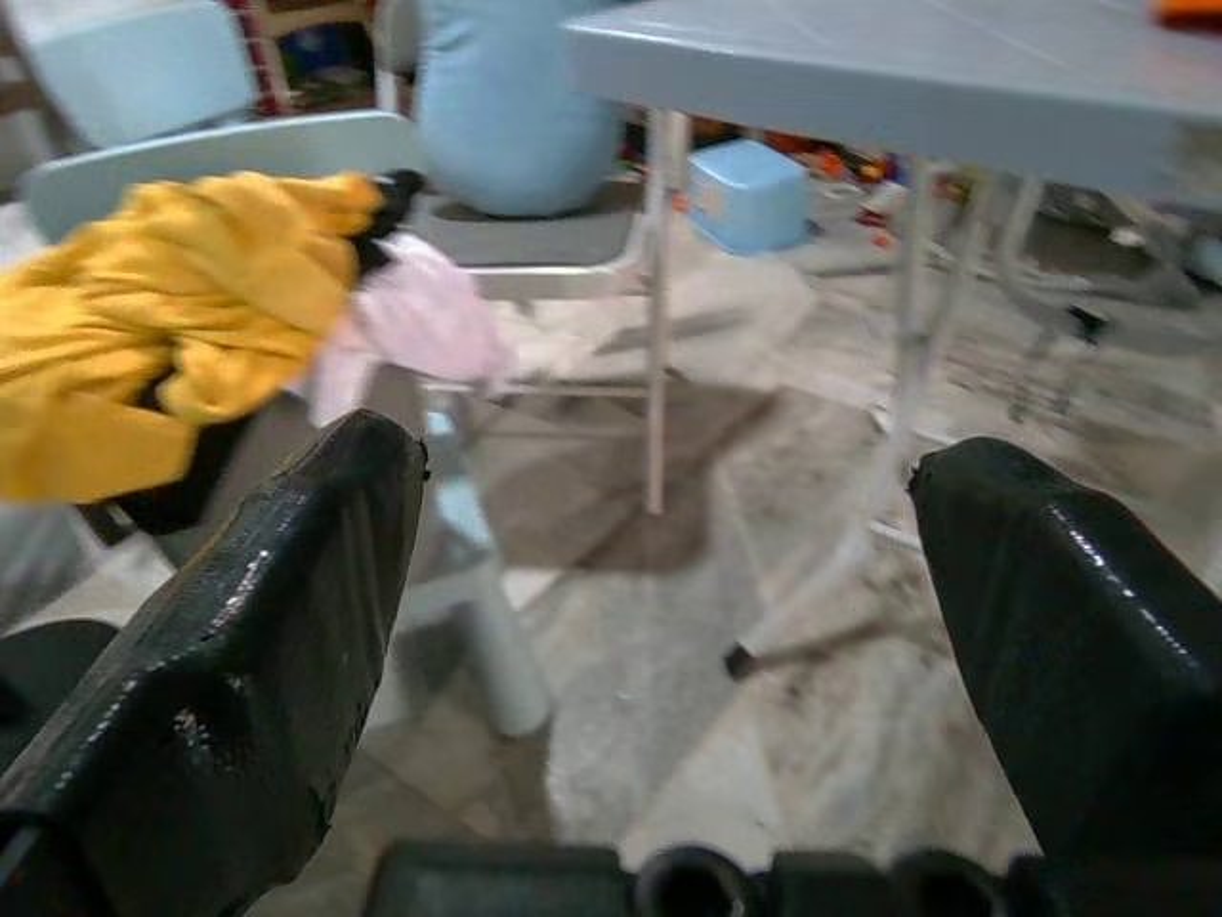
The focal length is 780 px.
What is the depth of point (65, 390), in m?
0.46
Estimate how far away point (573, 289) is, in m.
0.98
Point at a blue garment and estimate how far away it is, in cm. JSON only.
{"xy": [520, 144], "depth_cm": 107.6}
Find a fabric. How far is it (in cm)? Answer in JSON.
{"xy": [210, 291], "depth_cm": 52.1}
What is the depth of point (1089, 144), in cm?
39.2
